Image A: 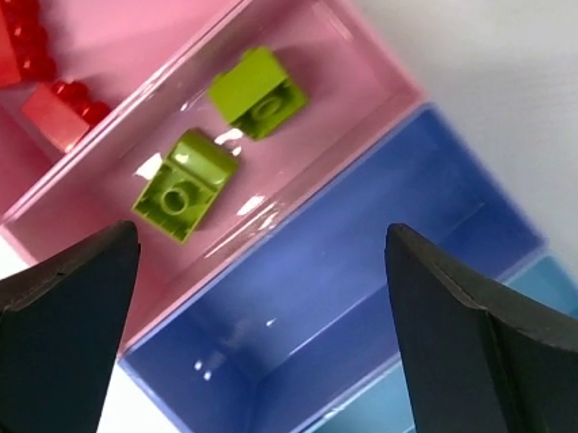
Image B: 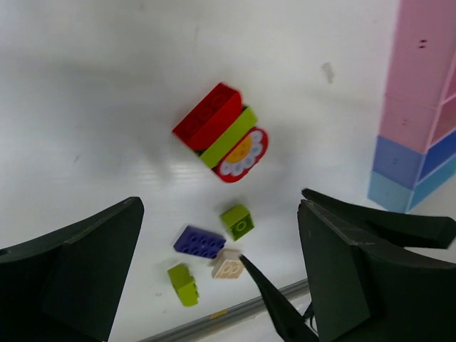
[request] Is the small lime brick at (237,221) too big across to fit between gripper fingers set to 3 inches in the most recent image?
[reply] no
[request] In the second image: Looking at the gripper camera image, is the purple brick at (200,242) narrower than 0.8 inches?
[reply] no
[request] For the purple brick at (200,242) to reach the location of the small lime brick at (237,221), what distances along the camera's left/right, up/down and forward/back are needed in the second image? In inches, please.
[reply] right by 1.7 inches, up by 1.0 inches and forward by 0.1 inches
